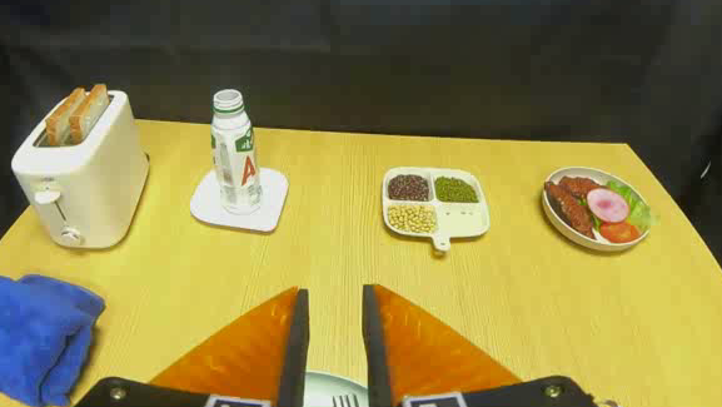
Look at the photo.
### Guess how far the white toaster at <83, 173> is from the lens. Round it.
approximately 35 centimetres

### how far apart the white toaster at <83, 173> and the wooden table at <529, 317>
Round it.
approximately 54 centimetres

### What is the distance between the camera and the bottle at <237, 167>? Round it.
approximately 47 centimetres

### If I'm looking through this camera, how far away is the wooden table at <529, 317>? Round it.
approximately 46 centimetres

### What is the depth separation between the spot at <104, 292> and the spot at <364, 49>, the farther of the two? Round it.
approximately 19 centimetres

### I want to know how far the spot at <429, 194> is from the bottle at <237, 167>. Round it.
approximately 29 centimetres

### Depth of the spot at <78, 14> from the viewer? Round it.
approximately 50 centimetres

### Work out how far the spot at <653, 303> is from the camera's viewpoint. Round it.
approximately 46 centimetres

